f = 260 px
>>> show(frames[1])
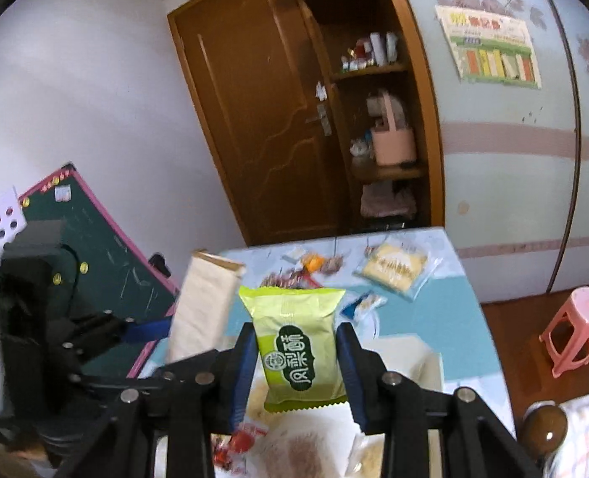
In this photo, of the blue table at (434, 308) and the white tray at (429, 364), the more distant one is the blue table.
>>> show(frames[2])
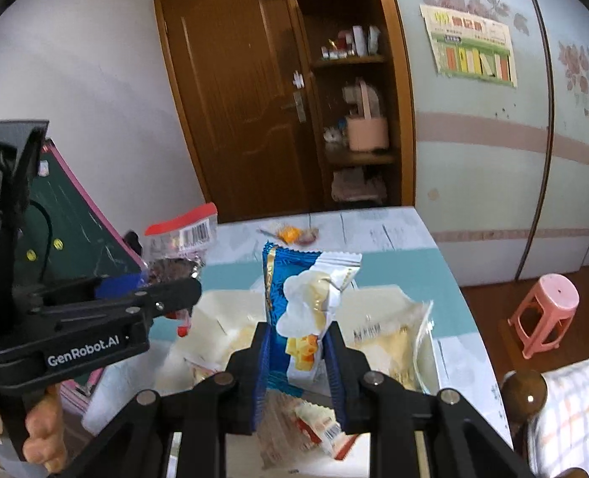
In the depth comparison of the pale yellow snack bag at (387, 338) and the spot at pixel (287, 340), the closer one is the spot at pixel (287, 340).
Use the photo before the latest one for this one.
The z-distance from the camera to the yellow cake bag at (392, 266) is 18.9 in.
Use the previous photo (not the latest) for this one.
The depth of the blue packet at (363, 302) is 17.2 in.
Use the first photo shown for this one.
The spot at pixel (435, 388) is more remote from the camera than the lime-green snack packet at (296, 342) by 4.2 in.
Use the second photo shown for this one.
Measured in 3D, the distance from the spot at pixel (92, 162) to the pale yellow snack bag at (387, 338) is 49.7 in.
